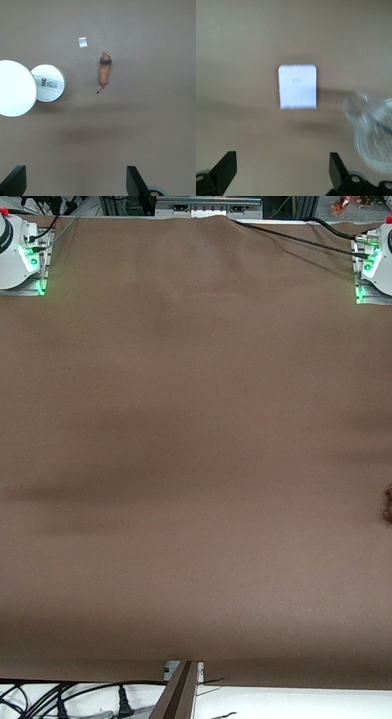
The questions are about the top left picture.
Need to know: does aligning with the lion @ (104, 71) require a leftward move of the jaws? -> No.
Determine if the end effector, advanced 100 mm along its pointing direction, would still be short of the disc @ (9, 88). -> Yes.
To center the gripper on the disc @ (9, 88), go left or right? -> Left.
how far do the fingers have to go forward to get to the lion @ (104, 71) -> 352 mm.
